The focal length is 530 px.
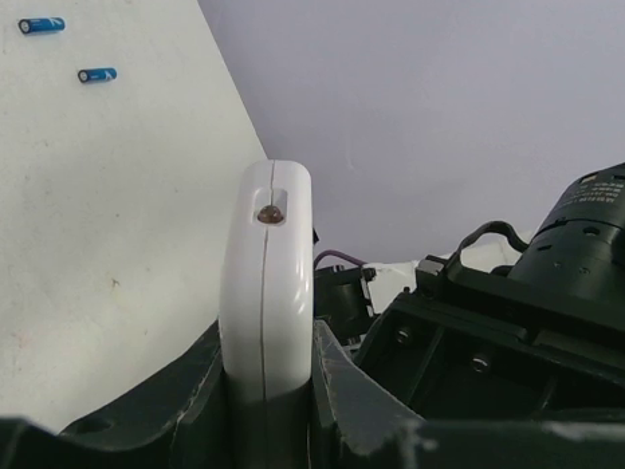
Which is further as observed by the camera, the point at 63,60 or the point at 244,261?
the point at 63,60

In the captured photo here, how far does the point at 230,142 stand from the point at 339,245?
0.280 metres

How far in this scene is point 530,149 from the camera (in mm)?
763

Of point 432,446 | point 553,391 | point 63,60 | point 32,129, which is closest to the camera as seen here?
point 432,446

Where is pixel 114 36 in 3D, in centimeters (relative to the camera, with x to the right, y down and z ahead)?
(-19.1, -19.0, 51.0)

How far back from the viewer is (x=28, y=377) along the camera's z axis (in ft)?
1.028

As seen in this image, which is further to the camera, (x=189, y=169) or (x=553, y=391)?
(x=189, y=169)

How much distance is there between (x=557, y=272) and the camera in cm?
19.8

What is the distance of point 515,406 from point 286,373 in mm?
104

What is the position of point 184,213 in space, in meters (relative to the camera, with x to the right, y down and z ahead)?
(-0.131, -0.021, 0.535)

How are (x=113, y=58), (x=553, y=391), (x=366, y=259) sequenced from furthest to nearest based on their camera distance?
(x=366, y=259) → (x=113, y=58) → (x=553, y=391)

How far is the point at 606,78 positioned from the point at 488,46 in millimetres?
158

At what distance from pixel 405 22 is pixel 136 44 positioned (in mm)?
358

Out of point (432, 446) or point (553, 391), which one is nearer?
point (432, 446)

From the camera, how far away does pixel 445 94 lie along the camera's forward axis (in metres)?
0.746

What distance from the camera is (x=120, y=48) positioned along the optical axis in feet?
1.677

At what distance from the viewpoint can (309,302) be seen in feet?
0.309

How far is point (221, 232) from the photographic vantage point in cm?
59.8

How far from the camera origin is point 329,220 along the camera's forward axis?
862mm

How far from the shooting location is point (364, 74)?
0.751 m

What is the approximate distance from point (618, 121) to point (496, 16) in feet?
0.721

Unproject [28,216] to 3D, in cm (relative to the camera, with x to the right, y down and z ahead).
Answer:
(-19.3, -1.2, 35.0)

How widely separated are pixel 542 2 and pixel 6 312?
2.256 ft
